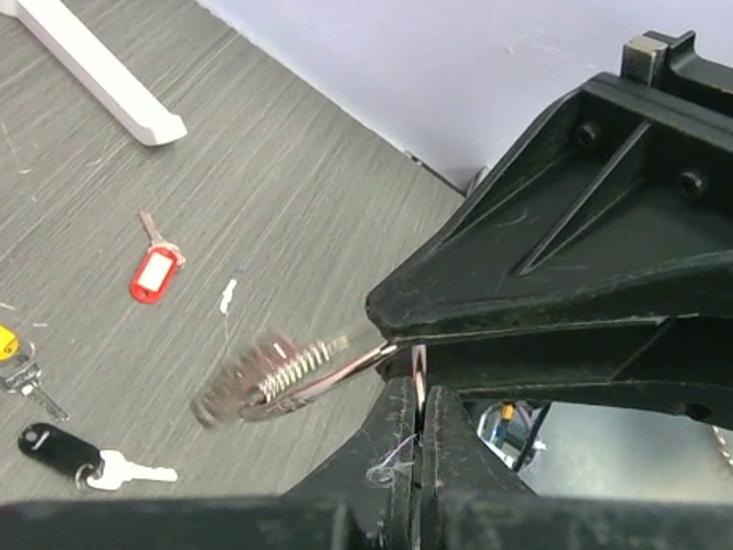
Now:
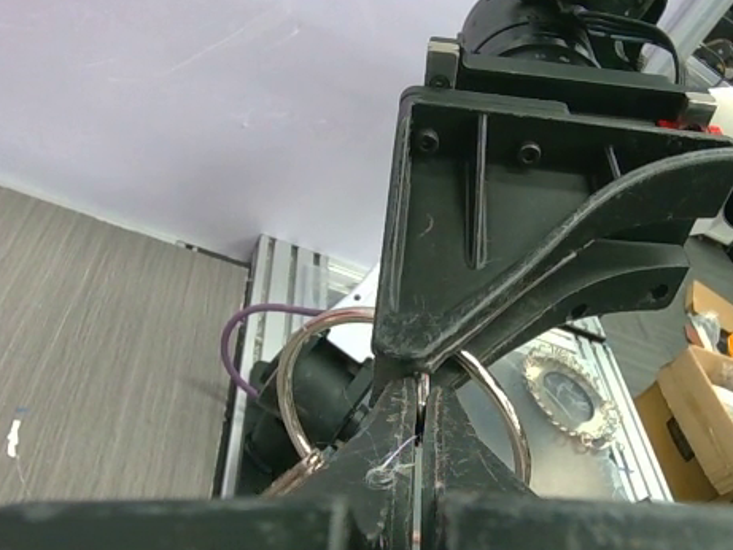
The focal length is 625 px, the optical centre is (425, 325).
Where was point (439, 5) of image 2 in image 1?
out of view
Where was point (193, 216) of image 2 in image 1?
[426, 131]
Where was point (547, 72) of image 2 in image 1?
moved
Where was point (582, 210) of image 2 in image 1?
moved
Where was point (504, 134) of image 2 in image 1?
moved
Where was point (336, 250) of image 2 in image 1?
hidden
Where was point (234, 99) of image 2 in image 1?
[509, 20]
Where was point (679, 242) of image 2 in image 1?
moved
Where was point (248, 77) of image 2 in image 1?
[532, 0]
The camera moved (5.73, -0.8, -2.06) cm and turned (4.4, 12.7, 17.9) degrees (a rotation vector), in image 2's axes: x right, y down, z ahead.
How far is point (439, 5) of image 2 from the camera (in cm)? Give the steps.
Same point in image 1: out of view, so can't triangulate
Depth ≈ 61.3 cm
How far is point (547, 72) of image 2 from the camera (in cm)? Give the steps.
Same point in image 1: it moved, so can't triangulate
Depth ≈ 18.6 cm
